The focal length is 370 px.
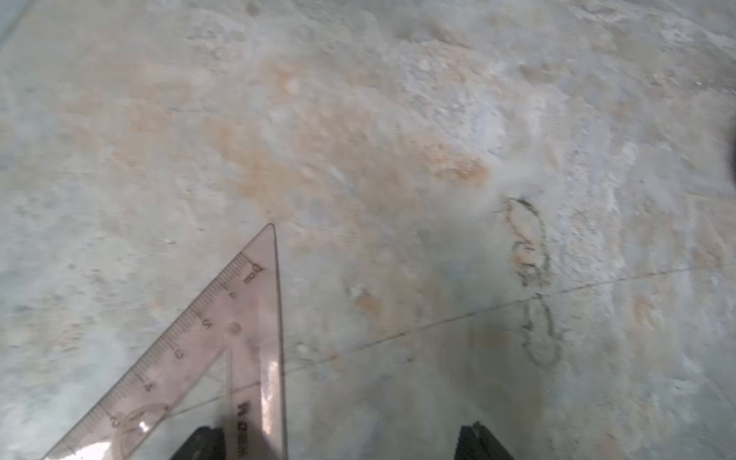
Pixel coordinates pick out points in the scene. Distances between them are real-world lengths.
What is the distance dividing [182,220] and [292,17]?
8.5 centimetres

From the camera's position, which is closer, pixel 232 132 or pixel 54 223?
pixel 54 223

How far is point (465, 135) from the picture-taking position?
15.1 cm

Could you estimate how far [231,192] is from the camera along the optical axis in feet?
0.380

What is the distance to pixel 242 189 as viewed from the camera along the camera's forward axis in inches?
4.62

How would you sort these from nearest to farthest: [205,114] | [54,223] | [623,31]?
1. [54,223]
2. [205,114]
3. [623,31]

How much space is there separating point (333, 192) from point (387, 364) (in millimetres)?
55

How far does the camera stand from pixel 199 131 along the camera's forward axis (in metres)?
0.118

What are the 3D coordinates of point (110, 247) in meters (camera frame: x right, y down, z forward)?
(-0.074, 0.005, 0.101)

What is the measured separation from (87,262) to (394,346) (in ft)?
0.305

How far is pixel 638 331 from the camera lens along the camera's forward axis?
5.92 inches

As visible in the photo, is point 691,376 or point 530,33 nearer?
point 691,376

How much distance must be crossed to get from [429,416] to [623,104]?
0.161 m

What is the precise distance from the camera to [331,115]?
0.135m

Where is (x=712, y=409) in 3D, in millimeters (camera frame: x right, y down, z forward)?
(127, 63, 151)

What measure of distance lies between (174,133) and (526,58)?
0.151 meters

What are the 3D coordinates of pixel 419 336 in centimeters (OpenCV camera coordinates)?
(1.6, 3.2, 12.2)

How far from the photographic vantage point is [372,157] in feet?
0.445

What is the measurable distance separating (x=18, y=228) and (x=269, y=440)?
3.50 inches

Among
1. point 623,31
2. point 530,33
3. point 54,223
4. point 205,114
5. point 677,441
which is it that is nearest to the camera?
point 54,223

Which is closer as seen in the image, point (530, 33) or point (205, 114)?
point (205, 114)

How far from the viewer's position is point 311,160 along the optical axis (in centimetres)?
12.8

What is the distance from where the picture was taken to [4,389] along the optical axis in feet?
0.280
